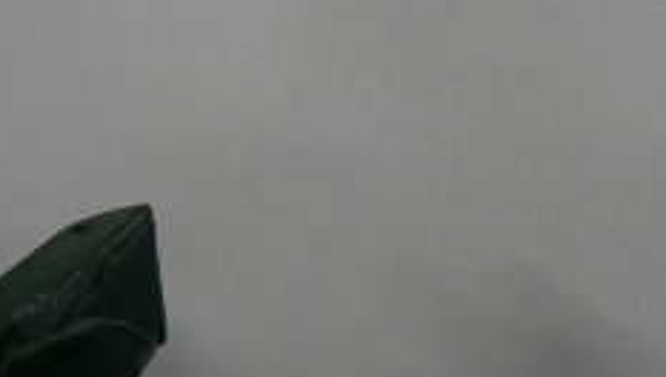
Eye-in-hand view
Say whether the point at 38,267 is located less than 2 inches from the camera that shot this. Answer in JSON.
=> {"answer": false}
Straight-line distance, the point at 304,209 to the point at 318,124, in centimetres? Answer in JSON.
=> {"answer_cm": 2.1}
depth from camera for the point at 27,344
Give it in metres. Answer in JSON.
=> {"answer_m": 0.065}
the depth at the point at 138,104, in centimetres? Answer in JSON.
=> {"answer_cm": 15.7}
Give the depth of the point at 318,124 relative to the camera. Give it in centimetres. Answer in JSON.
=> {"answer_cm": 15.0}
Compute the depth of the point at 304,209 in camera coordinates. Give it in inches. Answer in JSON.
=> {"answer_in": 5.7}
